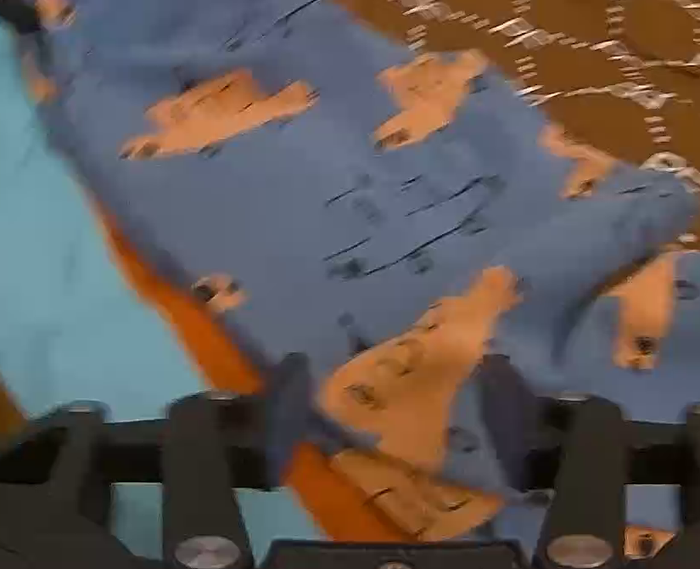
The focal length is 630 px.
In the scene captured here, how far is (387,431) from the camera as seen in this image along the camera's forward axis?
0.171m

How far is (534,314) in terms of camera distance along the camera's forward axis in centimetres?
20.2

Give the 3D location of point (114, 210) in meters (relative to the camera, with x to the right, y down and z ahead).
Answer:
(-0.088, -0.026, 0.225)

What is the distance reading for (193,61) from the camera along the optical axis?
306 mm

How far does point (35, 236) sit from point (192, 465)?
169 millimetres

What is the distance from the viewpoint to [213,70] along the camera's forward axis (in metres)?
0.305

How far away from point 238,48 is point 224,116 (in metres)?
0.058

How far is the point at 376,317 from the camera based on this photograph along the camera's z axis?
0.209 metres

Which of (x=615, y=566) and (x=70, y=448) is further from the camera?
(x=70, y=448)

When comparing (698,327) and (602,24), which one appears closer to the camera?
(698,327)

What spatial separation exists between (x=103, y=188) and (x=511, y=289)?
6.13 inches

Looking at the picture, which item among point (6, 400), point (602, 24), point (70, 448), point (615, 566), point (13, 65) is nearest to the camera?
point (615, 566)

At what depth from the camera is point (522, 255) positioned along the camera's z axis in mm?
219

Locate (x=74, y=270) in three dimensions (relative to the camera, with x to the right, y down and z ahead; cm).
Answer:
(-9.5, -0.3, 20.5)

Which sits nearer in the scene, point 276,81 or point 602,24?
point 276,81

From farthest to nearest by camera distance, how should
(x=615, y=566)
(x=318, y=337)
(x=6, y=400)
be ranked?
(x=318, y=337) → (x=6, y=400) → (x=615, y=566)

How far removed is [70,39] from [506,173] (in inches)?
8.93

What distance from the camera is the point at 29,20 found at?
0.847 ft

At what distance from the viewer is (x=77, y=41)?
11.29 inches

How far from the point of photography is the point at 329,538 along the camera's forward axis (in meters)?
0.152

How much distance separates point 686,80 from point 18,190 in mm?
392

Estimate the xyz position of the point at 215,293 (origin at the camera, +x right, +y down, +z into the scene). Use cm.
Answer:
(-4.3, 0.3, 20.0)

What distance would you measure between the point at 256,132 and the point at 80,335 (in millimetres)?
132
